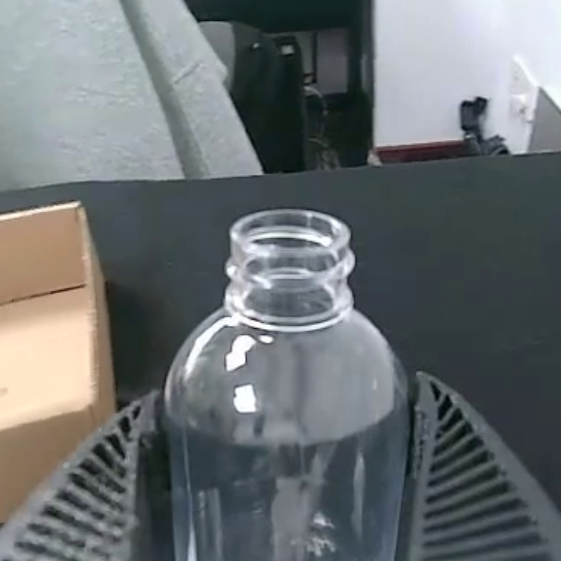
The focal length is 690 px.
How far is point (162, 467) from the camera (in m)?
0.124
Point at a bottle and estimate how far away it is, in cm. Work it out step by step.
Position in the image: (285, 413)
Edge pixels: (169, 439), (407, 439)
Size in pixels = 407 - 169 = 238 px
Actual size ≈ 4.1 cm
Distance = focal length × actual size / size in pixels = 690 × 4.1 / 238 = 11.9 cm
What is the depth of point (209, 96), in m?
0.674
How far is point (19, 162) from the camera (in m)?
0.667
